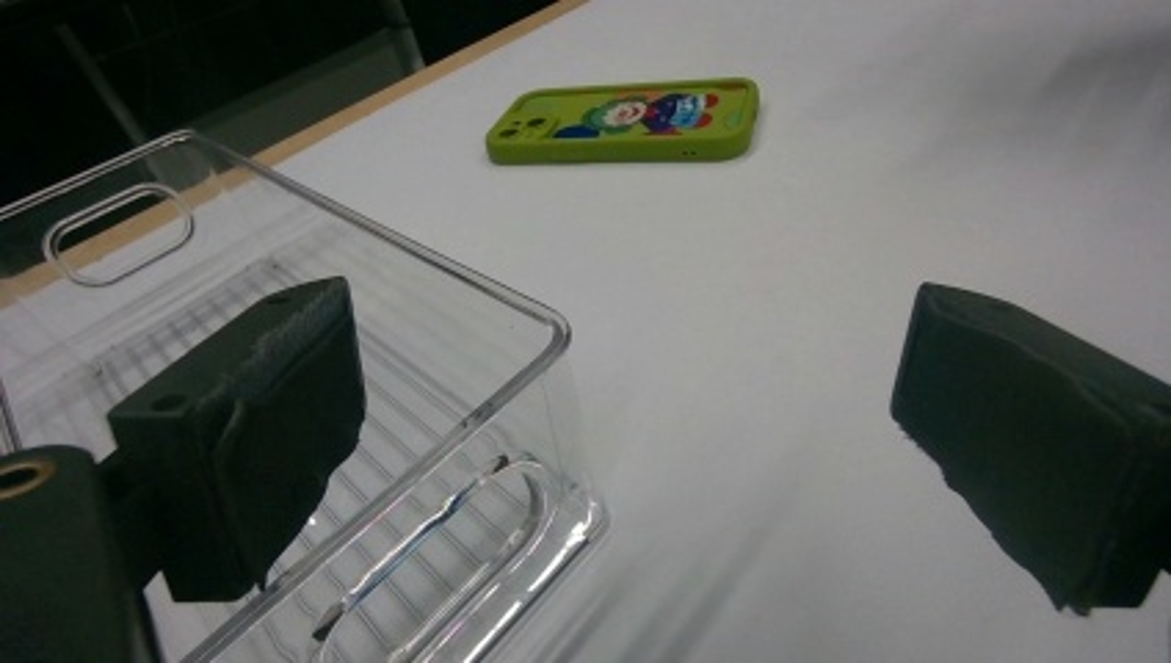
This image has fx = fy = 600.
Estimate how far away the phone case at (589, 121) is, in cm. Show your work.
Real size ≈ 15.2 cm
Opposite edges: (497, 124), (754, 118)
Apparent size = √((754 - 497)² + (124 - 118)²) = 257 px
Distance = focal length × real size / apparent size = 600 × 15.2 / 257 = 35.5 cm
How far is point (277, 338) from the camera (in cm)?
7.6
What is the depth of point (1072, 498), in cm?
6.4
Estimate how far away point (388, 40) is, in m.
1.730
